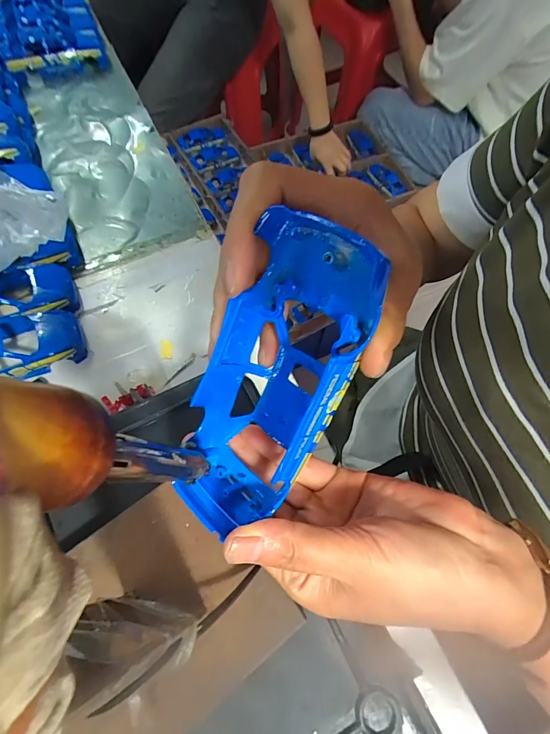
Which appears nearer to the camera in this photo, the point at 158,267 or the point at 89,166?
the point at 158,267

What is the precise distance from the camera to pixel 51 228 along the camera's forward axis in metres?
0.31

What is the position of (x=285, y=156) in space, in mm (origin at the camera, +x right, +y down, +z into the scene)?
(31, -626, 1135)

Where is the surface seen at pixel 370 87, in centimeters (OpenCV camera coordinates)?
(31.9, -93.9, 128.2)

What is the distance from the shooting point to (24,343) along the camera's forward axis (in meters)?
0.36

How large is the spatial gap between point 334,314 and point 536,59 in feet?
4.33

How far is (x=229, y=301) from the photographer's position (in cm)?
14.4

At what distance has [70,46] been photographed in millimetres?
537

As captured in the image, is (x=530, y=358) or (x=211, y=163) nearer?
(x=530, y=358)

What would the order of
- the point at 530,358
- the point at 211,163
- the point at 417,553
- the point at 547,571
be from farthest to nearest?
1. the point at 211,163
2. the point at 530,358
3. the point at 547,571
4. the point at 417,553

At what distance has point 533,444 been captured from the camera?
0.22 meters

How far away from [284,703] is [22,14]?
88.7 centimetres

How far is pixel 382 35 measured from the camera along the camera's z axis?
1.27m

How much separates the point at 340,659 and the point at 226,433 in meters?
0.13

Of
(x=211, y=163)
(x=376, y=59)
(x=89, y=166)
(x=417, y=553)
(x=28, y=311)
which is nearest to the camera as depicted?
(x=417, y=553)

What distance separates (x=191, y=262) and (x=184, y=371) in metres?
0.13

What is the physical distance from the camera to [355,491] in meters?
0.20

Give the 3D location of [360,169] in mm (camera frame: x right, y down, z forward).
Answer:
(247, -570, 1100)

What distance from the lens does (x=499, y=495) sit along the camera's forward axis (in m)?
0.24

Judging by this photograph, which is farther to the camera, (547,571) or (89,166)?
(89,166)

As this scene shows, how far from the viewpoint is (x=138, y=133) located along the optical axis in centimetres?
48.2

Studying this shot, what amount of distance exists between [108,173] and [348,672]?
0.52 m

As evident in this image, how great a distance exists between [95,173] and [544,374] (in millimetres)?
490
